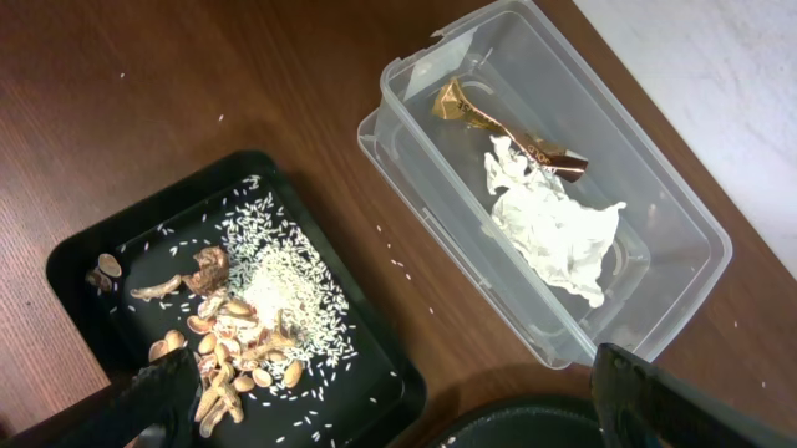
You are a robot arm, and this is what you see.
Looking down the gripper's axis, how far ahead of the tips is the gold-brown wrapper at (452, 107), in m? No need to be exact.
about 0.37 m

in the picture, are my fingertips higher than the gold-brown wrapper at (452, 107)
no

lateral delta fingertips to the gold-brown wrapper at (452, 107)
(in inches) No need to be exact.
2 in right

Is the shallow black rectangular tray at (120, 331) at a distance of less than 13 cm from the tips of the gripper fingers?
no

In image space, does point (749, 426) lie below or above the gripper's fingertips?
below

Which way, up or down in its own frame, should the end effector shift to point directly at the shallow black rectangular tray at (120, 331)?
down

